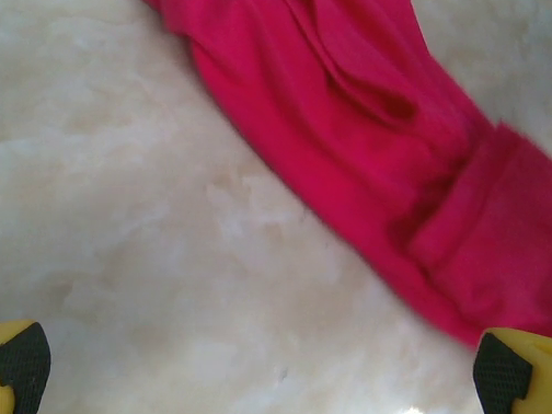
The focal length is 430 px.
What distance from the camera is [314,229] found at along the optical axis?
0.798 ft

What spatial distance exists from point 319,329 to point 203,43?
0.162 metres

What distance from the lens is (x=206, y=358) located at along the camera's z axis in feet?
0.650

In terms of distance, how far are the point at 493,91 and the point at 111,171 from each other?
0.303 metres

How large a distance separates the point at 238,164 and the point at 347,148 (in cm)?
6.5

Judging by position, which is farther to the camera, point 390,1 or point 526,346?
point 390,1

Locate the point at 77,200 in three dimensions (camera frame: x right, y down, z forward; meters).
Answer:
(-0.094, -0.003, 0.200)

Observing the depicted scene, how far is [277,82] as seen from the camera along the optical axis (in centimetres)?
23.8

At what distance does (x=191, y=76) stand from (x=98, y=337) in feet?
0.493

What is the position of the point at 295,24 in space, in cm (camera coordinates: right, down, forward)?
(1.1, -11.0, 25.4)

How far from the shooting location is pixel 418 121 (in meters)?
0.267

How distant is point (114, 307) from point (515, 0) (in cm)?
45.2

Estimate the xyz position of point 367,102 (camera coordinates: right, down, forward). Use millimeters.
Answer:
(55, -63, 260)

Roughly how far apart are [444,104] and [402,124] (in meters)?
0.047

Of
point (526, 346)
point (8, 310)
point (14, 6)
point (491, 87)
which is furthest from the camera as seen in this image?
point (491, 87)

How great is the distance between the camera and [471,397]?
24.2 centimetres

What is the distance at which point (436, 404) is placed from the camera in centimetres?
23.3

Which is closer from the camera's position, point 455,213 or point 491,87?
point 455,213

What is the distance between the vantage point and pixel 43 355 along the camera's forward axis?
94mm

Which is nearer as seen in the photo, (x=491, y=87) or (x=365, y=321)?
(x=365, y=321)

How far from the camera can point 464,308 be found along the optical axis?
23.0 centimetres

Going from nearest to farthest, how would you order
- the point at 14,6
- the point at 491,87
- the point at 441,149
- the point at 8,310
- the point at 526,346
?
the point at 526,346
the point at 8,310
the point at 14,6
the point at 441,149
the point at 491,87

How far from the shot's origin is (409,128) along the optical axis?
0.266m
